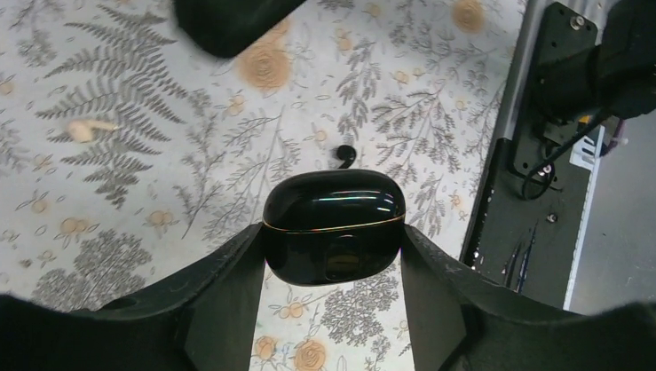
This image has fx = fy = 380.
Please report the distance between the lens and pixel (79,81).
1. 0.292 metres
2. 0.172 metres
1
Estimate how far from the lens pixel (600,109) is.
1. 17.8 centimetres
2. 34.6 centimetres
2
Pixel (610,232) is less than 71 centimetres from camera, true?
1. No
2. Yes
2
